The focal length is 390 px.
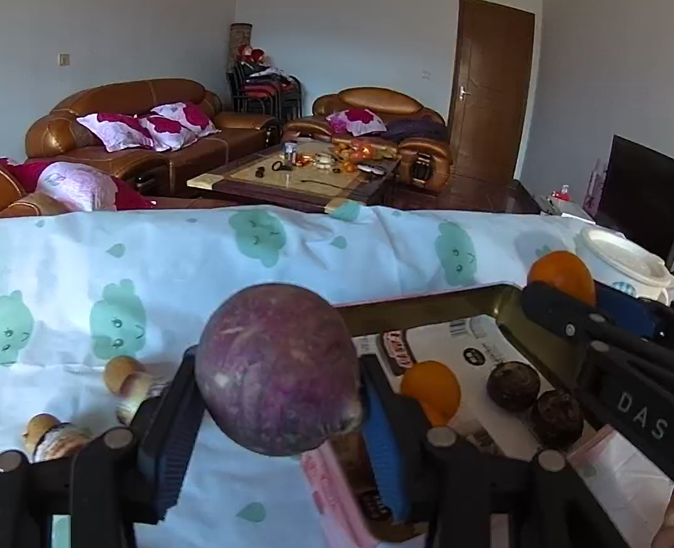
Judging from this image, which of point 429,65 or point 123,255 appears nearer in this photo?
point 123,255

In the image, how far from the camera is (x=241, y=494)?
0.16 meters

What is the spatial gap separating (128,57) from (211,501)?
3.40 m

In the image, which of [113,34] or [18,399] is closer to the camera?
[18,399]

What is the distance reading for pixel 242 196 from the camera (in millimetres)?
1524

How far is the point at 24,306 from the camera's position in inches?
8.49

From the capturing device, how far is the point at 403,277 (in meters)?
0.32

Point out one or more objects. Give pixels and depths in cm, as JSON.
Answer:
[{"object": "purple fruit", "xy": [277, 369], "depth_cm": 8.6}]

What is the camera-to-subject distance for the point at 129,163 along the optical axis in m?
1.75

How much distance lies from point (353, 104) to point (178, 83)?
174.0cm

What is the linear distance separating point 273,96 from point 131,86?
5.172ft

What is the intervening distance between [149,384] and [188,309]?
8.9 cm

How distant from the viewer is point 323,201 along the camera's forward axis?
1501 millimetres

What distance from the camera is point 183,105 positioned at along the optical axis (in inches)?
106.25

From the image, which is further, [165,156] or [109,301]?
[165,156]

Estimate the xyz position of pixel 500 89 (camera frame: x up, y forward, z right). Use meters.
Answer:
(2.032, 3.706, 1.909)

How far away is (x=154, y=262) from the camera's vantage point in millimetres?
258

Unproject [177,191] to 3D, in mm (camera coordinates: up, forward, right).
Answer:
(503, 2153, -957)
